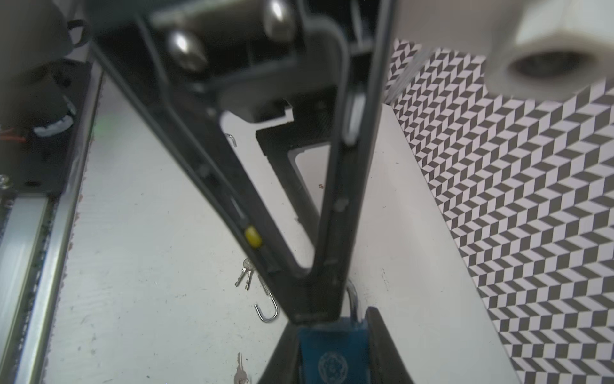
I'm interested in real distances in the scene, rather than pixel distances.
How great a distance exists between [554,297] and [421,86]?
61.2cm

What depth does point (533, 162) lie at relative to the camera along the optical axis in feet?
1.523

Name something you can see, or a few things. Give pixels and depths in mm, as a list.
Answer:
- blue padlock (333, 355): 65 mm

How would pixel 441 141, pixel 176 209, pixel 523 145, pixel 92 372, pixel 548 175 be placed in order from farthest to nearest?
1. pixel 441 141
2. pixel 523 145
3. pixel 548 175
4. pixel 176 209
5. pixel 92 372

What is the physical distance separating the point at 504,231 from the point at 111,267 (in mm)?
704

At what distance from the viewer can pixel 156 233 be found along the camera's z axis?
0.262 metres

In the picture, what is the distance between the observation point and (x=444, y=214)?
621mm

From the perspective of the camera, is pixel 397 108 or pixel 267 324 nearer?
pixel 267 324

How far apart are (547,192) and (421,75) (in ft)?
1.525

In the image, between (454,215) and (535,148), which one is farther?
(454,215)

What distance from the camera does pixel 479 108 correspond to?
552 mm

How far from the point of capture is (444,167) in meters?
0.626

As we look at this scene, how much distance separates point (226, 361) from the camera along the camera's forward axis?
0.239 metres

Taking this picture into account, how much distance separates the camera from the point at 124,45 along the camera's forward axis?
0.147ft

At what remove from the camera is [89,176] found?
10.04 inches

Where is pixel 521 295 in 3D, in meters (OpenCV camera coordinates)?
(0.427, 0.192, 0.477)

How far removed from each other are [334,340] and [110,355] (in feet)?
0.870

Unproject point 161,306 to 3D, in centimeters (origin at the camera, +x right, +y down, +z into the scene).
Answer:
(-18.6, 10.6, 23.4)
